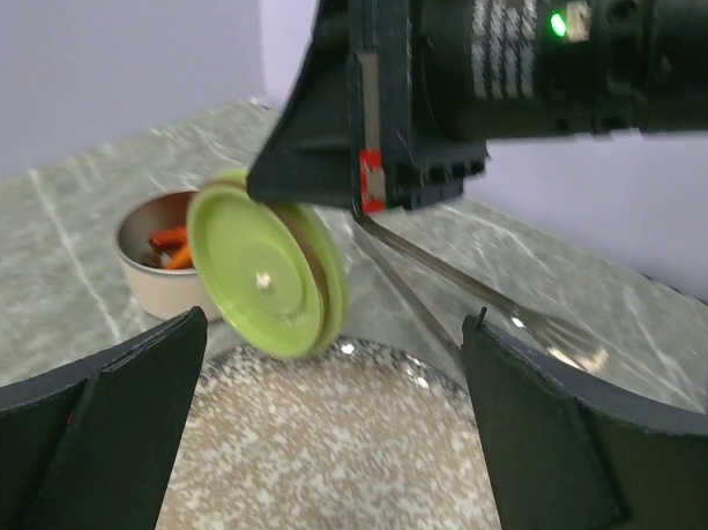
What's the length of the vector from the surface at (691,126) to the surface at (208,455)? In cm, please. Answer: Straight line: 29.7 cm.
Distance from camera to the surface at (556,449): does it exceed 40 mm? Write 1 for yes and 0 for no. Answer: 1
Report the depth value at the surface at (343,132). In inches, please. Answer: Somewhere near 6.7 in.
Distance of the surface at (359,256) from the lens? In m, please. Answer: Maybe 0.466 m.
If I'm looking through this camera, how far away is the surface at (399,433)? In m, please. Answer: I'd estimate 0.313 m.
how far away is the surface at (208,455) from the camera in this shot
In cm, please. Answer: Roughly 28.9 cm from the viewpoint.
